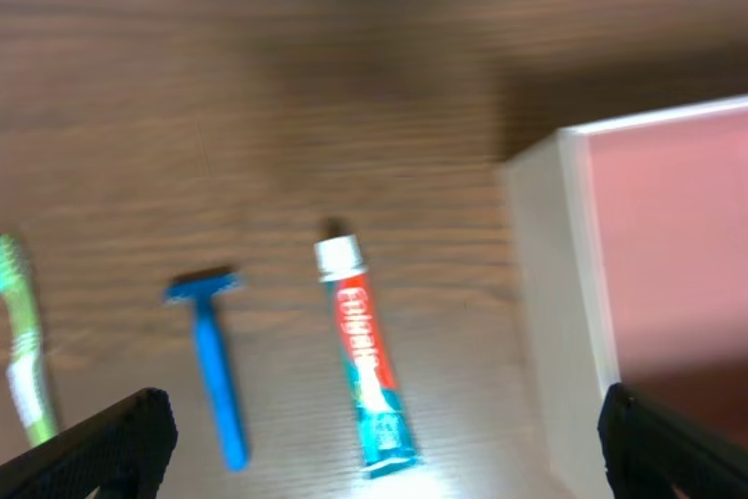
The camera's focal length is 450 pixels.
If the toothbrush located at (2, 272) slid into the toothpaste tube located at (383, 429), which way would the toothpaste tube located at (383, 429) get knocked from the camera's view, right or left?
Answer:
Right.
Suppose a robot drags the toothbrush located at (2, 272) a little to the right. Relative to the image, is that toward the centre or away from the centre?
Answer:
Toward the centre.
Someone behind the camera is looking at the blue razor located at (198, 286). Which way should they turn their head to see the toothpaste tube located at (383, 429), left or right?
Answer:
Right.
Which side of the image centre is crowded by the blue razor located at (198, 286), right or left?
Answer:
Left.
